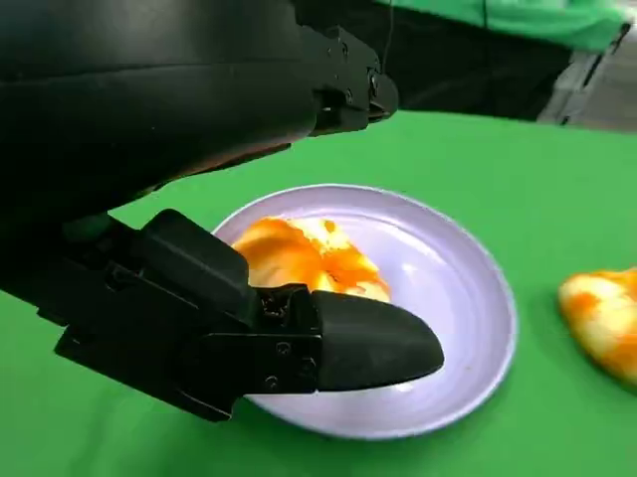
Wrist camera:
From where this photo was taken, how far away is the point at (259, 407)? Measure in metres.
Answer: Somewhere near 0.200 metres.
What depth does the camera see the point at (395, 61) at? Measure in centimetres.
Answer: Depth: 78.6 centimetres.
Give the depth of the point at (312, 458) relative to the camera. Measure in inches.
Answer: The point at (312, 458) sits about 7.2 inches away.
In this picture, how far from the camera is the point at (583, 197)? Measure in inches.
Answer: I'd say 15.2 inches.
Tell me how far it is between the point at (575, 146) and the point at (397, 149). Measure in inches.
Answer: About 9.2 inches, straight-line.
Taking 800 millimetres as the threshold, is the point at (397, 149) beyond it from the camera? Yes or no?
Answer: No
